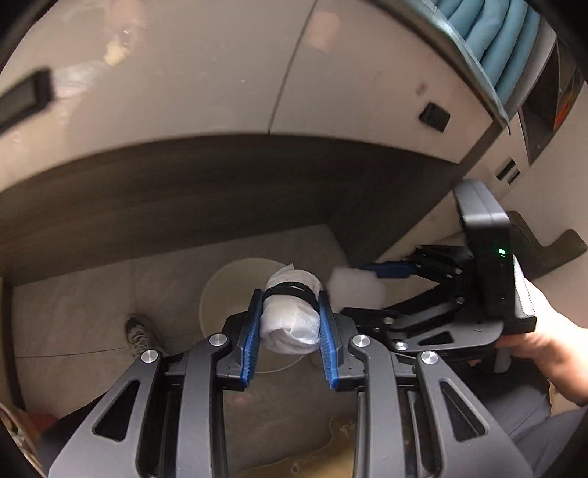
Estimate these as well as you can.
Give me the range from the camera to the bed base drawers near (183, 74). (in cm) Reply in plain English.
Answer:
The bed base drawers near (183, 74) appears at a camera distance of 10.7 centimeters.
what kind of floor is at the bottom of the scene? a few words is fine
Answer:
grey tiled floor
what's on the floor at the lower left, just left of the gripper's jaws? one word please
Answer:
shoe
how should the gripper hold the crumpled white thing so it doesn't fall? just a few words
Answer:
keep a gentle but steady squeeze
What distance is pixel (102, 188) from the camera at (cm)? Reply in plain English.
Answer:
Measured from the camera, pixel (102, 188) is 36.0 centimeters away.
